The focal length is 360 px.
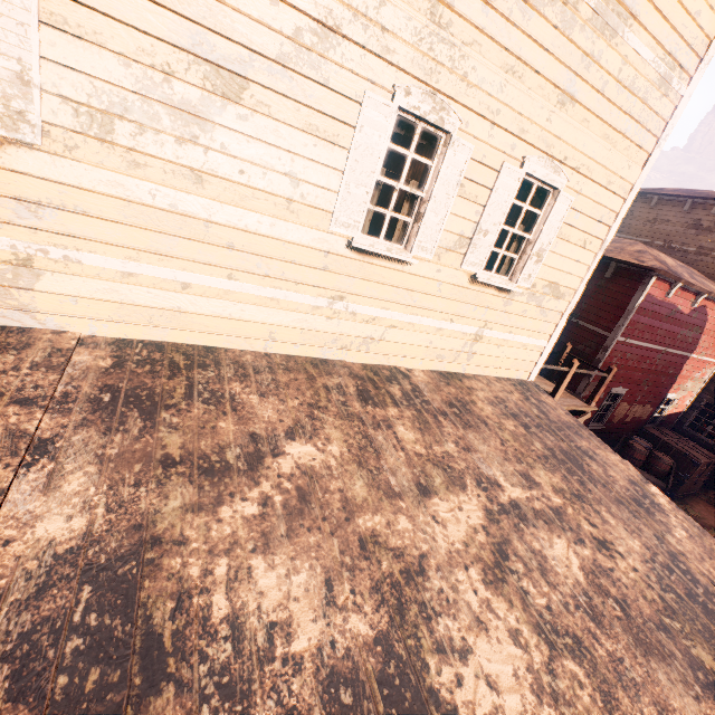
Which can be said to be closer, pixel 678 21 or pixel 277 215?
pixel 277 215

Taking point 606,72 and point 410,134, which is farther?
point 606,72

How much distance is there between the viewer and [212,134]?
3.29m

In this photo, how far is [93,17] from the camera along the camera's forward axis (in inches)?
106

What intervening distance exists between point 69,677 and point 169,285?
311 centimetres

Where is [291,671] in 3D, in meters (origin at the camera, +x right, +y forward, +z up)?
(-0.36, 1.93, -1.70)

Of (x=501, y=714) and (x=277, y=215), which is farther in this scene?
(x=277, y=215)

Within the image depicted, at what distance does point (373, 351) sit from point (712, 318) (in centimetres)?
1453

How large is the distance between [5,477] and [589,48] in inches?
274

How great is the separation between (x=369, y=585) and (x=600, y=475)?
3.94 meters

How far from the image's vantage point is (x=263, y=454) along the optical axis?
3115 mm

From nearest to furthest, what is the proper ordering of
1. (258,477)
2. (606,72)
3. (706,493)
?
(258,477), (606,72), (706,493)

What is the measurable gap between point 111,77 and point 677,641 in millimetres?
6523

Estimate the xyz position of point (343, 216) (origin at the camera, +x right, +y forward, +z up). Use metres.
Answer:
(-0.16, 4.03, 1.59)

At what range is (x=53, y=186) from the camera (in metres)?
3.04

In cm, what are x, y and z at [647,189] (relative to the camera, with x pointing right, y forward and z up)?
(1505, 1856, 873)

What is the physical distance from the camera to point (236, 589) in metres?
2.17

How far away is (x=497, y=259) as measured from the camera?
534 cm

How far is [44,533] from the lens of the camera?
2.08 metres

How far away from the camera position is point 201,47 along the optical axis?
9.79 feet

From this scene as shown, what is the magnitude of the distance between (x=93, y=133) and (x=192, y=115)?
81 cm

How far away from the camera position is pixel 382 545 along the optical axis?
277cm

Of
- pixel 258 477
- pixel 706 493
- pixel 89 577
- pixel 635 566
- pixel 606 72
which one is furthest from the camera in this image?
pixel 706 493
